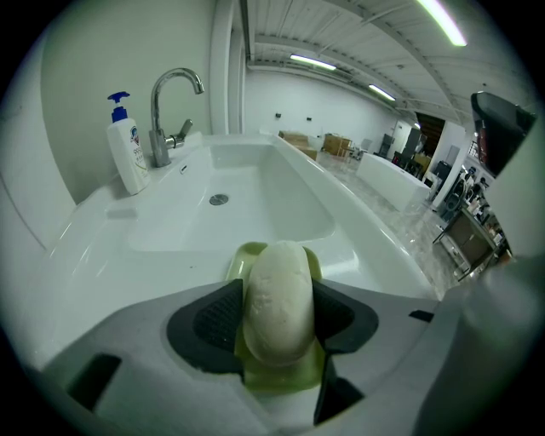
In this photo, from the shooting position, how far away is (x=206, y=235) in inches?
12.55

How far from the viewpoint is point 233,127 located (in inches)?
85.92

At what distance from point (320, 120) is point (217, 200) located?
5231 mm

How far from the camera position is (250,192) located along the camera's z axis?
49.2cm

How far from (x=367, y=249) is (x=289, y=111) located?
5092 mm

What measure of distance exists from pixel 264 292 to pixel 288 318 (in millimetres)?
22

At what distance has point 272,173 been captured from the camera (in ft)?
1.684

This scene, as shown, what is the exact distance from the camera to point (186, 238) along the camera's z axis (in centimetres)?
30.0

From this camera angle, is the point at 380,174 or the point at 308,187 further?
the point at 380,174

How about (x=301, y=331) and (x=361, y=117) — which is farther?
(x=361, y=117)

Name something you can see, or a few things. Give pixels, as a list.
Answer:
- green soap dish (243,258)
- white sink (103,255)

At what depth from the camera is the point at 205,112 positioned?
104.2 cm

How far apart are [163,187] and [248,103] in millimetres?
4837

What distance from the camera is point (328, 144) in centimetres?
403.0

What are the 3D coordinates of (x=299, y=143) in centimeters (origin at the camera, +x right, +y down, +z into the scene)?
(59.8, -156.3, 248.2)

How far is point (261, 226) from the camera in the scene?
364mm

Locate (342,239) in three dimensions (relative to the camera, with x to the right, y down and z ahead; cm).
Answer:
(10.6, 3.4, 17.5)

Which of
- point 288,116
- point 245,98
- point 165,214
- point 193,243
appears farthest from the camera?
point 288,116
